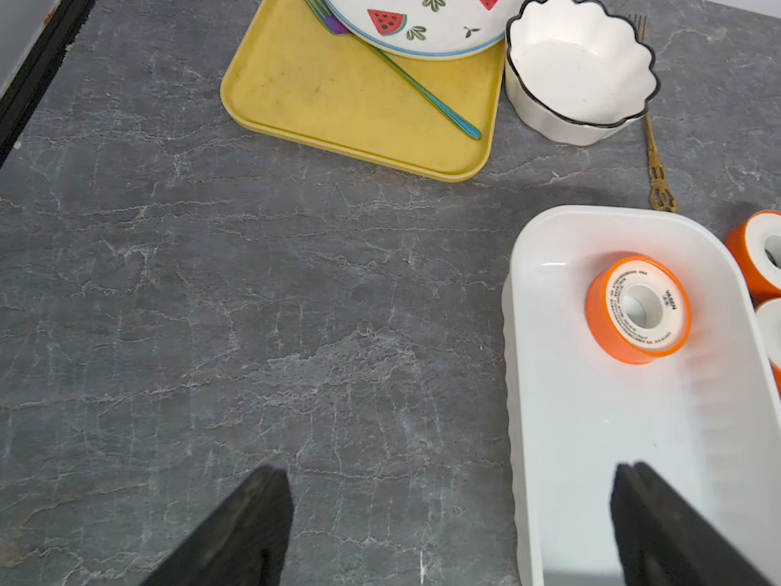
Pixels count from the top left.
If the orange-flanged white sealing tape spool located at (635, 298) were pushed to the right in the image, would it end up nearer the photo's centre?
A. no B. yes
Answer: A. no
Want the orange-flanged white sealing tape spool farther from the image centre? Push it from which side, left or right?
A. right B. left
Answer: B. left
